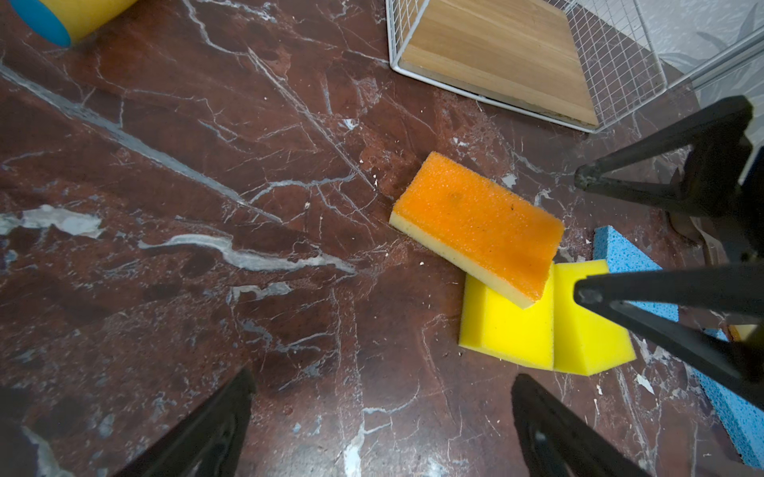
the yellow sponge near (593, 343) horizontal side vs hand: right
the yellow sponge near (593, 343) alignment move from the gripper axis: 180 mm right / 87 mm down
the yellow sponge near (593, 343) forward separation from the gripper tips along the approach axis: 99 mm
